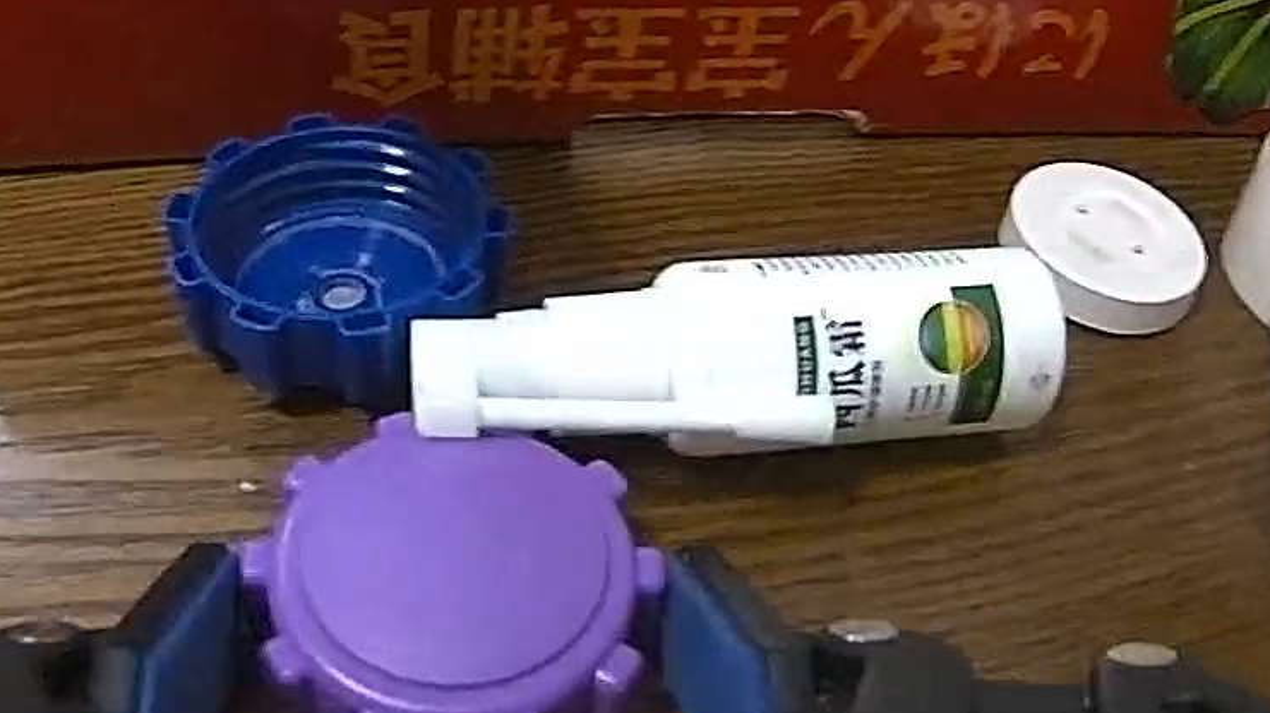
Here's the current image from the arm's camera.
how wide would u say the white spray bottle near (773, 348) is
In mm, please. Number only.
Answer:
27
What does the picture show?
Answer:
My gripper is around a purple ridged cap on a wood-grain surface, with a white bottle, a blue cap, a white lid and a red box nearby.
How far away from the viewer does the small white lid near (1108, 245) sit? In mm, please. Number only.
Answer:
215
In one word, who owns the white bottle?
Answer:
Unknown
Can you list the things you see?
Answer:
Two ridged caps, bottle, white lid, red box, plant
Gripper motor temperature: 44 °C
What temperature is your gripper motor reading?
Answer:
44 °C
